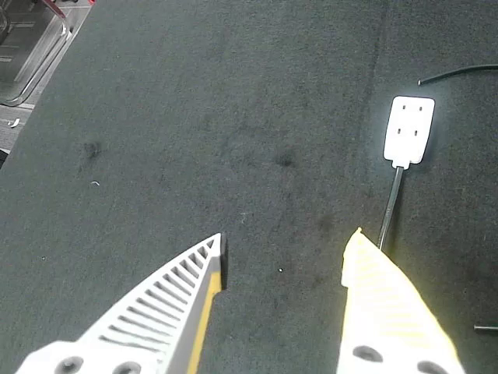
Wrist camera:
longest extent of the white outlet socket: 5.6 centimeters
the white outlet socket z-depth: 26.9 centimeters
